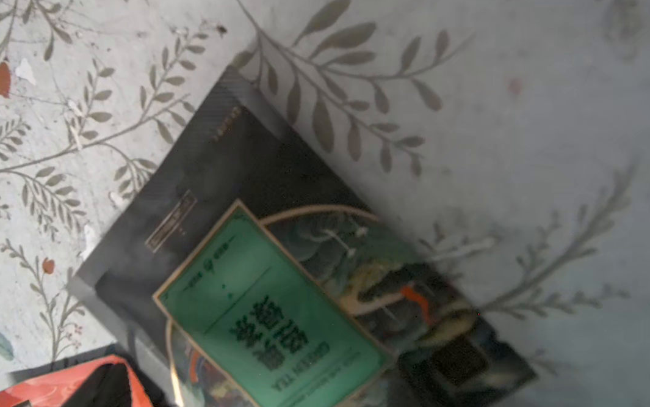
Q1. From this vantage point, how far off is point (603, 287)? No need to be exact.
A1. 9 centimeters

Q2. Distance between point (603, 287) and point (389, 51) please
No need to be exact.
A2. 6 centimeters

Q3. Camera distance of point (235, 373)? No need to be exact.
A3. 11 centimeters

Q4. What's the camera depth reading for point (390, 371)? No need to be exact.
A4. 10 centimeters

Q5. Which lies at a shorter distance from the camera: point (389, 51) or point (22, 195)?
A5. Point (389, 51)

